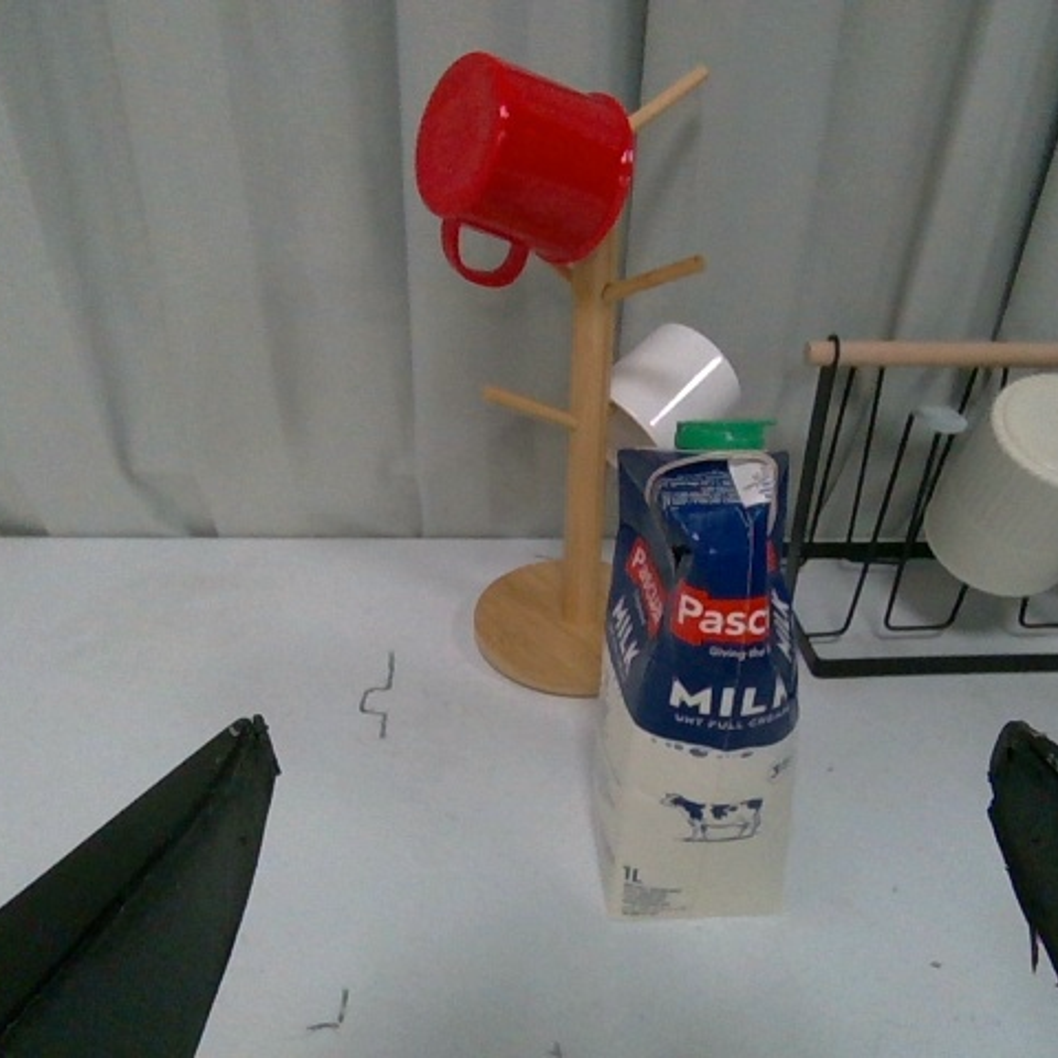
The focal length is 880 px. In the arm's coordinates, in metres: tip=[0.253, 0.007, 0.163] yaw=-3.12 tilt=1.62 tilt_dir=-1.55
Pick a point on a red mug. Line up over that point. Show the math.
Red mug: pixel (530, 148)
Going straight down, the gripper lands: below the image
Gap right in the image ≈ -0.012 m
Gap up in the image ≈ 0.293 m
Image right, in the arm's axes = (cos(yaw), sin(yaw)) = (cos(-3.12), sin(-3.12)) = (-1.000, -0.022)
Image up, in the arm's axes = (-sin(yaw), cos(yaw)) = (0.022, -1.000)
Move = gap right × image right + gap up × image up = -0.012 × (-1.000, -0.022) + 0.293 × (0.022, -1.000) = (0.018, -0.293) m
New position = tip + move = (0.253, 0.007) + (0.018, -0.293) = (0.271, -0.286) m
Distance to move = √(0.018² + (-0.293)²) = 0.294 m
Lined up before moving (within 0.02 m)? 0.294 ≥ 0.02, so no
